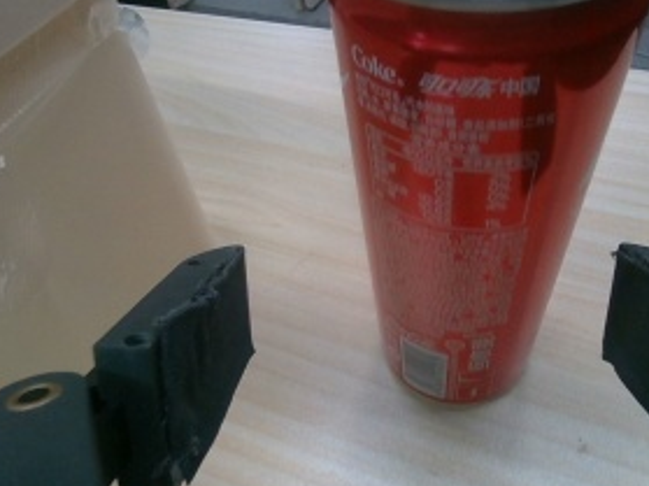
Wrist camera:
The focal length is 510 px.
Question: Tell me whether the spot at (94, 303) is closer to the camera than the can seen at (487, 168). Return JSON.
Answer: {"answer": false}

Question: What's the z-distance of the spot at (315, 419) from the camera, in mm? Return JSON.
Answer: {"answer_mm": 184}

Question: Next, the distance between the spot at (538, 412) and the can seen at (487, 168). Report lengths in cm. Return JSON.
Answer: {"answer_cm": 12.1}

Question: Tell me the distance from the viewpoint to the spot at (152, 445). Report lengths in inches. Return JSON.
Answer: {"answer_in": 2.7}

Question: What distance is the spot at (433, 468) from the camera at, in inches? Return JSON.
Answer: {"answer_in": 6.5}

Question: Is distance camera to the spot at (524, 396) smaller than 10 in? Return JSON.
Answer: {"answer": true}

